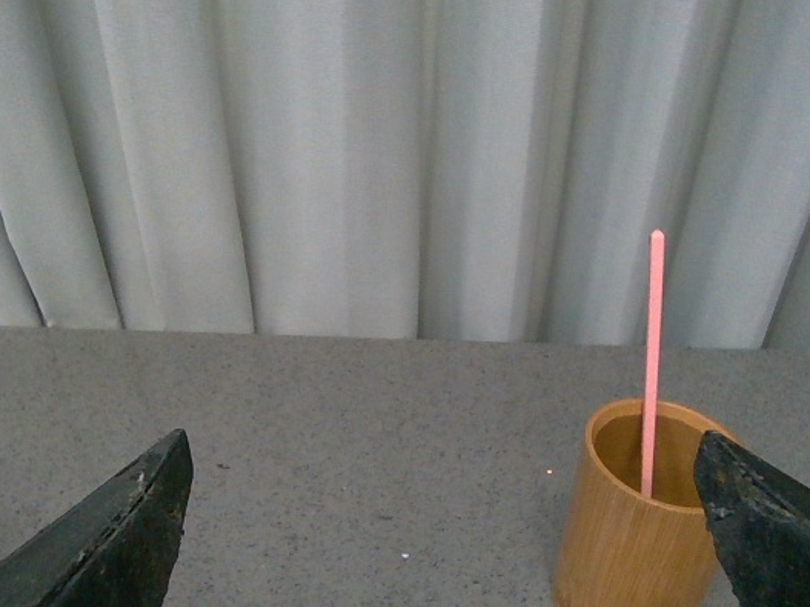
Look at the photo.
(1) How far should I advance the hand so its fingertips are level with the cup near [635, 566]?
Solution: 123 millimetres.
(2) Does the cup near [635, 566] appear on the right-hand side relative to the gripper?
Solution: Yes.
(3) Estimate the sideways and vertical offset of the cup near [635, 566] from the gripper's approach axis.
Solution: 119 millimetres right, then 194 millimetres down.
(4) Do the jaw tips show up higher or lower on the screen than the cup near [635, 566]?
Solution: Higher.
